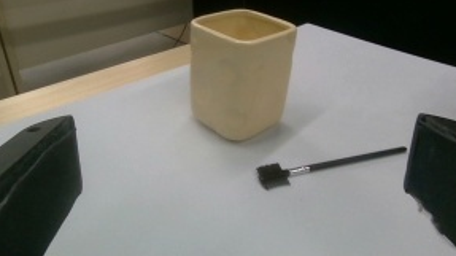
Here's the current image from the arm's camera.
In the real world, how wide is the cup at (259, 51)? Reply in plain English. -> About 0.097 meters across.
How far is the cup at (259, 51) from where the picture was taken? Reply in plain English. -> The camera is 0.298 meters from the cup at (259, 51).
Next: overall length of the cup at (259, 51). Reply in plain English. -> Maybe 0.138 meters.
what is distance of the brush at (272, 175) to the camera
Reply in plain English. -> I'd say 0.304 meters.
